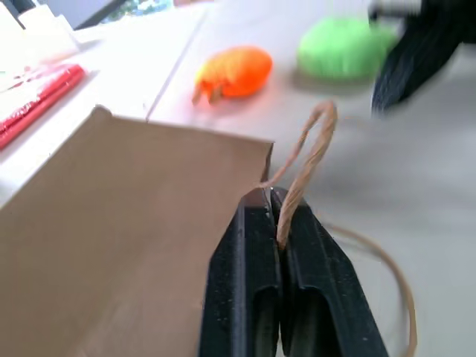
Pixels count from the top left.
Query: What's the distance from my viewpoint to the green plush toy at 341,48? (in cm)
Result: 28.3 centimeters.
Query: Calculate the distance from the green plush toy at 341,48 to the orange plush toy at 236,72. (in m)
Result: 0.103 meters.
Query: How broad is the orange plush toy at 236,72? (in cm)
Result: 5.1 centimeters.
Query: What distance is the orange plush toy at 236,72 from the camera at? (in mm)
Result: 298 millimeters.
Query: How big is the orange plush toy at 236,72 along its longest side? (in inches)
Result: 3.3 inches.
